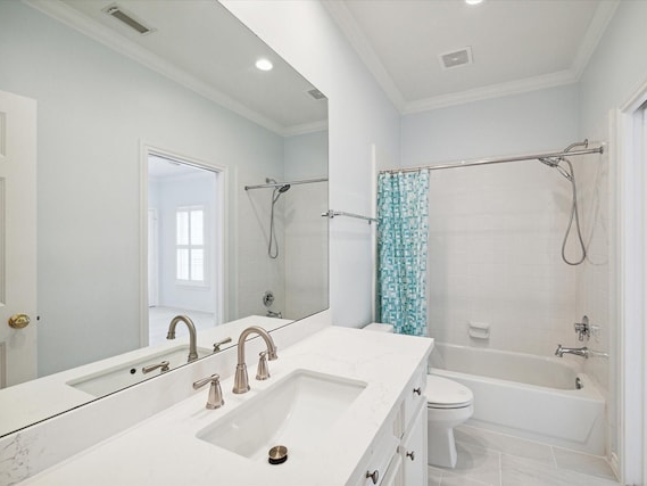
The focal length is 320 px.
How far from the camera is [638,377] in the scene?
5.03 feet

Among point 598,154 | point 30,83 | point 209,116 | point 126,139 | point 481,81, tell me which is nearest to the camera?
point 30,83

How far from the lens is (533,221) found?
8.66 feet

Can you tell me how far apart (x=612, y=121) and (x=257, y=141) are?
6.48 ft

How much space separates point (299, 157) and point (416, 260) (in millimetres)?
1352

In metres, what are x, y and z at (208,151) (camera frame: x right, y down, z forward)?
(-0.38, -0.31, 1.09)

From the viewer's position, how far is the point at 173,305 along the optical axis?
0.98 metres

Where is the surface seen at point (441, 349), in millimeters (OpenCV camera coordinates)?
(1100, 990, 2871)

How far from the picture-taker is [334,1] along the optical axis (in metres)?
1.81

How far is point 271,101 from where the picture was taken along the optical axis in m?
1.41

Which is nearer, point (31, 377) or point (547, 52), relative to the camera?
point (31, 377)

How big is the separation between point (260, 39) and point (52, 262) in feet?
3.69

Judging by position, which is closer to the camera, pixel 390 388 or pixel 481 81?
pixel 390 388

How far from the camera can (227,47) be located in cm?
118

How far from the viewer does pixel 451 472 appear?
5.83 ft

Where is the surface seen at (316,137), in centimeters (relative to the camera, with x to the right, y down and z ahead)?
(-3, -56, 168)

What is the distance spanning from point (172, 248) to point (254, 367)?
0.55m

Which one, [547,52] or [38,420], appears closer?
[38,420]

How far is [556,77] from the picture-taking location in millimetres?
2483

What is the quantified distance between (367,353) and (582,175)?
7.42 feet

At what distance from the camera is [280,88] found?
4.81 feet

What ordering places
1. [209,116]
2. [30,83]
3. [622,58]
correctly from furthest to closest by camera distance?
[622,58] → [209,116] → [30,83]

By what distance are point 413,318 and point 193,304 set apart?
186 centimetres
